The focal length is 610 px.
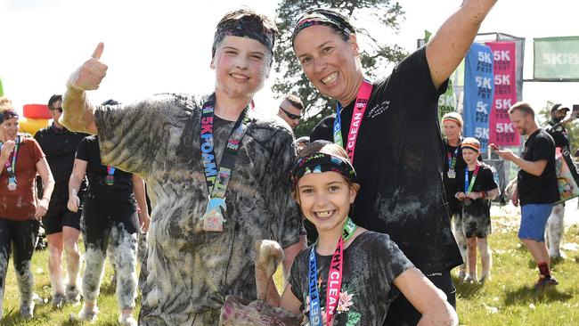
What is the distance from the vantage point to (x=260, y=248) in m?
2.67

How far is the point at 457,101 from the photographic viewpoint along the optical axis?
22484 mm

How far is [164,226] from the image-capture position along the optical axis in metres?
2.88

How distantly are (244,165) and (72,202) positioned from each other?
14.1 ft

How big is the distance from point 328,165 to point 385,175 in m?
0.25

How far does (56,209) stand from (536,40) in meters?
21.5

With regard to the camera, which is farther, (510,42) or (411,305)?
(510,42)

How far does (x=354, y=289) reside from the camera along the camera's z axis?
2.53 metres

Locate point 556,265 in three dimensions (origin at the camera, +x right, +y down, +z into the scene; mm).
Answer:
(4302, 1659, 9914)

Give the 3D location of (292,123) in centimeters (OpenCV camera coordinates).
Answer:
(4, -51, 798)

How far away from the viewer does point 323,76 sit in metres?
2.89

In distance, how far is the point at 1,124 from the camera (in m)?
6.71

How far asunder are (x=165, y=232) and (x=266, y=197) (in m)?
0.52

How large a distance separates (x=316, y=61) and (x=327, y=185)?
0.61 meters

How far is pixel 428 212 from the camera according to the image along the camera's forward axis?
2.65 metres

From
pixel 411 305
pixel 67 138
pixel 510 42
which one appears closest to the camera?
pixel 411 305

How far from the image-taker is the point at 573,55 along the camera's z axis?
24.0 meters

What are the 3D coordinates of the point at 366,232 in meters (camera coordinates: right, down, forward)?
(0.33, 0.30, 2.61)

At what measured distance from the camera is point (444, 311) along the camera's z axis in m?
2.37

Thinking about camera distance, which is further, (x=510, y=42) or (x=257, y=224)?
(x=510, y=42)

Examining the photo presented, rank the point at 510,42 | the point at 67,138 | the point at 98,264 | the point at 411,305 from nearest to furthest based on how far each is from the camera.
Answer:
1. the point at 411,305
2. the point at 98,264
3. the point at 67,138
4. the point at 510,42

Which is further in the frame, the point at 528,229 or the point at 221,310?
the point at 528,229

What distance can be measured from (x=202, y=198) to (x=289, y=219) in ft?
1.61
